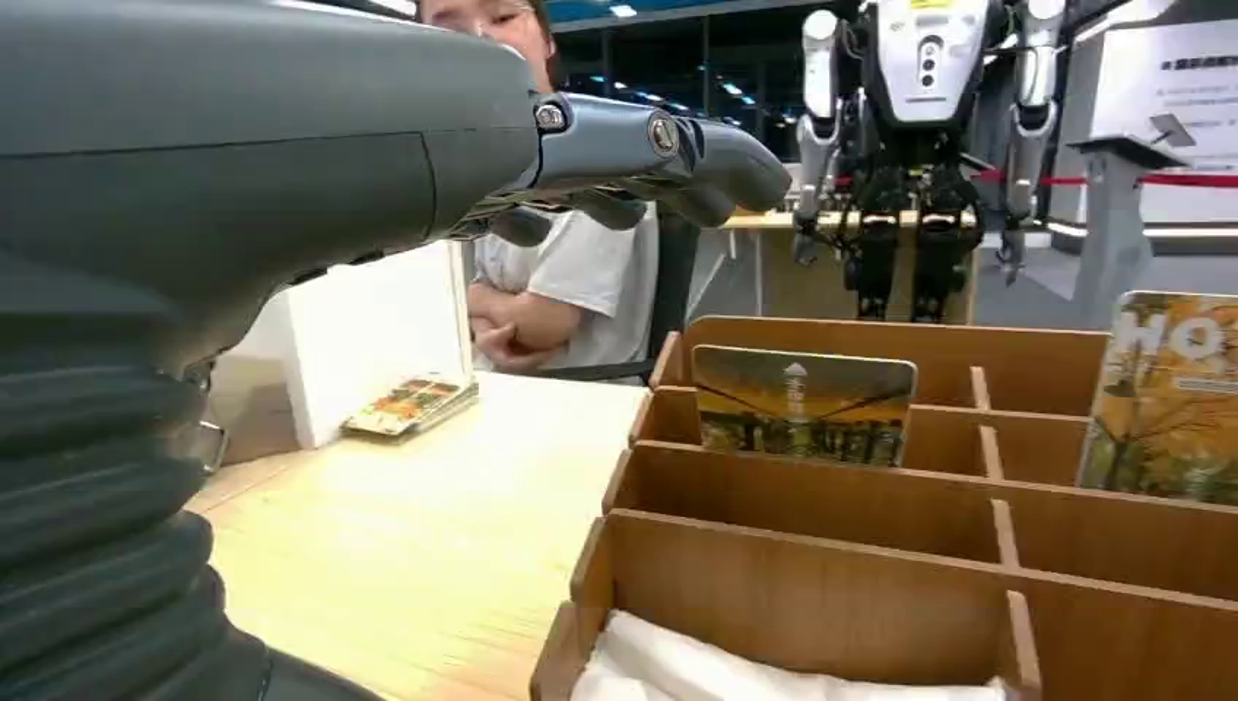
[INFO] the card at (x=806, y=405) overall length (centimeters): 5.4
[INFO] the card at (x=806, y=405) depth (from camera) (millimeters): 169
